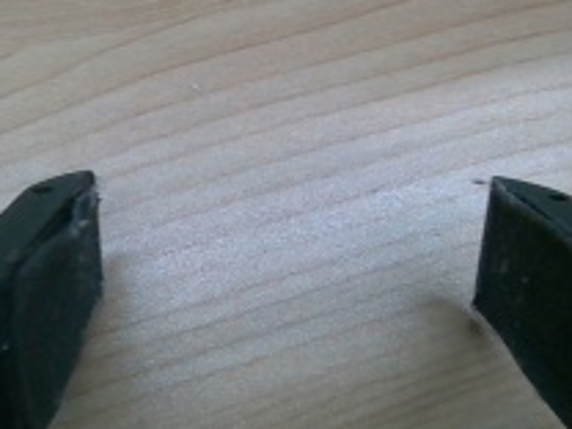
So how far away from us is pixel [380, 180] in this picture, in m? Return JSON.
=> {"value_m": 0.123}
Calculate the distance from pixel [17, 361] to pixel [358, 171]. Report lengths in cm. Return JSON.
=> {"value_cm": 7.8}
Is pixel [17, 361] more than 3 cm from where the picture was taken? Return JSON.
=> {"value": true}
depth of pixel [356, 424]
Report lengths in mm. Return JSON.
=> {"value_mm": 101}
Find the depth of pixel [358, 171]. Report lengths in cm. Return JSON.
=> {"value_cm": 12.3}
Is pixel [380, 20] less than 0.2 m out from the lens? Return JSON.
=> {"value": true}
